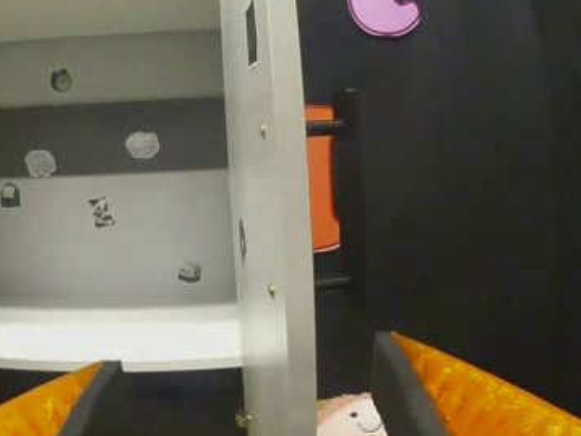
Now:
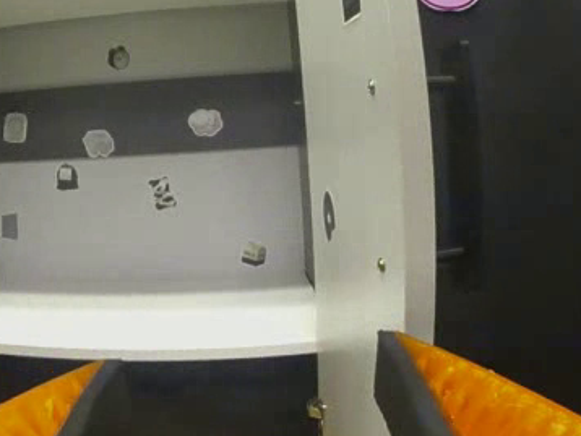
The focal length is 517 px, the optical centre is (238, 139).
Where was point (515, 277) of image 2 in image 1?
[448, 293]
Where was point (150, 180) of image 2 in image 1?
[89, 199]
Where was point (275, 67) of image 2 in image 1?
[208, 93]
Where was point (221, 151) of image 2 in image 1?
[158, 173]
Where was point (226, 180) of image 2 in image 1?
[162, 201]
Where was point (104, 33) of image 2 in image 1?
[47, 56]
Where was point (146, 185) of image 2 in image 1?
[86, 204]
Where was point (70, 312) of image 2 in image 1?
[12, 325]
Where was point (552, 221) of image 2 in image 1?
[486, 239]
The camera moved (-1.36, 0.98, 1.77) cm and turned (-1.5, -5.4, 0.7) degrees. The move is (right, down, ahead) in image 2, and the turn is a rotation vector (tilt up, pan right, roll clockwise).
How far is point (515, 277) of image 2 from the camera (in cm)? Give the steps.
In image 1: (448, 293)
Lens distortion: too large to triangulate
Depth by eye ≈ 50.4 cm
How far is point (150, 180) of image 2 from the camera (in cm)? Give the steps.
In image 1: (89, 199)
Lens distortion: too large to triangulate
Depth by eye ≈ 43.4 cm
